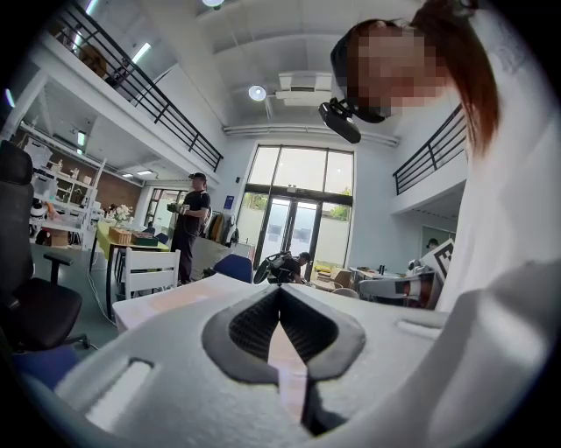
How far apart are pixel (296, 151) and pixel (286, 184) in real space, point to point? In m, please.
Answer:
1.390
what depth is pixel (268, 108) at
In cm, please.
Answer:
364.4
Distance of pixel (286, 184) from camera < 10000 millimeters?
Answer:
Yes
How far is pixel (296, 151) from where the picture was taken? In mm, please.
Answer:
4502
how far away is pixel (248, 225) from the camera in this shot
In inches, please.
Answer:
167.0
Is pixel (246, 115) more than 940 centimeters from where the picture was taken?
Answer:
No
